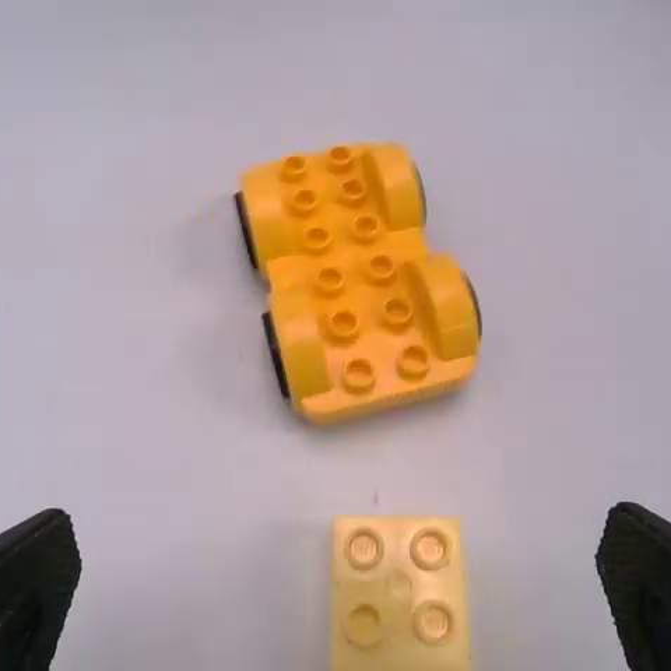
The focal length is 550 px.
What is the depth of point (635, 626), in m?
0.085
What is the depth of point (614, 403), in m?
0.171
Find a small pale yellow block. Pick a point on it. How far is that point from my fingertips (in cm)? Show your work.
Where the fingertips would meet: at (340, 538), depth: about 9.5 cm
Small pale yellow block: at (400, 593), depth: about 12.7 cm
Forward = object depth - fingertip depth = 12.7 - 9.5 = 3.2 cm
Right of the fingertips: about 1.4 cm
Down from the fingertips: about 2.4 cm
Total distance = sqrt(forward^2 + right^2 + down^2) = sqrt(3.2^2 + 1.4^2 + 2.4^2) = 4.2 cm
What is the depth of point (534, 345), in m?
0.180
